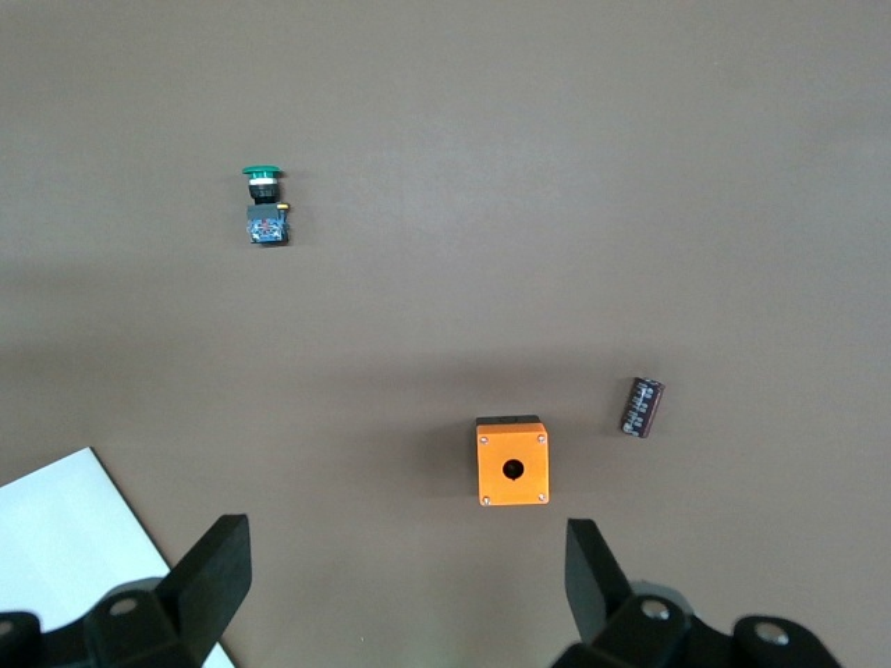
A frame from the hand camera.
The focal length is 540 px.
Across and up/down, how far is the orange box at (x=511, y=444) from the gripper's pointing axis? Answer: 8 cm right and 10 cm down
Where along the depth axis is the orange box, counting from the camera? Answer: 56 cm
